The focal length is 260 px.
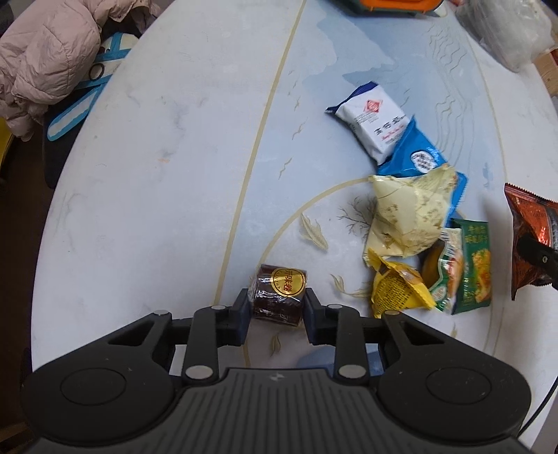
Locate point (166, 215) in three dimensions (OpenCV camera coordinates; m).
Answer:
(-0.085, -0.013, 0.191)

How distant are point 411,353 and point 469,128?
11.60 inches

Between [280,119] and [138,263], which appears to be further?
[280,119]

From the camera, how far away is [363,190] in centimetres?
20.4

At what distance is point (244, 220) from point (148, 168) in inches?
3.74

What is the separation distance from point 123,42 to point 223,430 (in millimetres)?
873

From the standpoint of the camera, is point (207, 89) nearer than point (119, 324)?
No

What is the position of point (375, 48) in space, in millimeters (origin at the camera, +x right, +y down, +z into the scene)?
(117, -218, 236)

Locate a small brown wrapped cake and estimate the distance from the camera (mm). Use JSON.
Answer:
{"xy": [279, 295], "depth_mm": 142}

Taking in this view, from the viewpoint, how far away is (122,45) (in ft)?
1.677

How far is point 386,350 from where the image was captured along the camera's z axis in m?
0.080

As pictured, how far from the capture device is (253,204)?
0.197m

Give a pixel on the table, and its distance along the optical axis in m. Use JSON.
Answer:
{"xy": [157, 139], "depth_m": 0.201}

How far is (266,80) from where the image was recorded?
21.7 centimetres

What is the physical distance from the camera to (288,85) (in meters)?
0.217

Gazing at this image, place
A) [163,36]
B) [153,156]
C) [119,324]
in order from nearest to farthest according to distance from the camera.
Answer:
[119,324]
[153,156]
[163,36]

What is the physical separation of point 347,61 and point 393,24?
0.461 feet

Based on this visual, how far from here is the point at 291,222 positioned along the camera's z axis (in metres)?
0.196

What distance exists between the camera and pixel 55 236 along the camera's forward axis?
18.1cm
